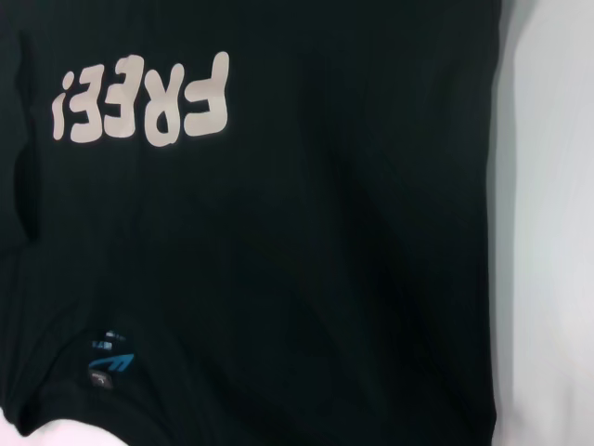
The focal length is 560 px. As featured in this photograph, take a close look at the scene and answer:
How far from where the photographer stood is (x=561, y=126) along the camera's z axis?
219mm

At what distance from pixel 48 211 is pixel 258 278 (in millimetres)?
205

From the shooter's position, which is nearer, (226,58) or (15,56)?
(226,58)

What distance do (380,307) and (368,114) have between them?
90 millimetres

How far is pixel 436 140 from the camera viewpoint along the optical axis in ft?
0.81

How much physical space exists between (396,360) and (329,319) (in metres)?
0.04

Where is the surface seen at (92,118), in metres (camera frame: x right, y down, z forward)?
(-0.146, -0.073, 0.394)

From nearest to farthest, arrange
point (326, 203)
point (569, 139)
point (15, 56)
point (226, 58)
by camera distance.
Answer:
point (569, 139)
point (326, 203)
point (226, 58)
point (15, 56)

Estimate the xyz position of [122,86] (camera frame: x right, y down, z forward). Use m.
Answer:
(-0.120, -0.091, 0.377)

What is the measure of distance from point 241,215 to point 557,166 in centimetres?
15.8

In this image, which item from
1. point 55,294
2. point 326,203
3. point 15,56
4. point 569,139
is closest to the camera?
point 569,139

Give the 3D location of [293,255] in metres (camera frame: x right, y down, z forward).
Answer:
(-0.004, 0.016, 0.283)

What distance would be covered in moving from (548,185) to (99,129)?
0.29 metres

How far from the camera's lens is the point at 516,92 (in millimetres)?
230

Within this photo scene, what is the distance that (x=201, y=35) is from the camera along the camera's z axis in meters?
0.34

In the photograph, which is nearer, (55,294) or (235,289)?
(235,289)

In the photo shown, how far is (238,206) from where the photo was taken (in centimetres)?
30.7

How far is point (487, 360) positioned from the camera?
22.6cm

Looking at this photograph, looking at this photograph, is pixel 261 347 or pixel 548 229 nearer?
pixel 548 229

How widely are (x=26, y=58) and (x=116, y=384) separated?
0.901 feet

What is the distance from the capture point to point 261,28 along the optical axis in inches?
12.24

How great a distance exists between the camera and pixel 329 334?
26.7 centimetres

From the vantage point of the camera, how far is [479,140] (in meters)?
0.23
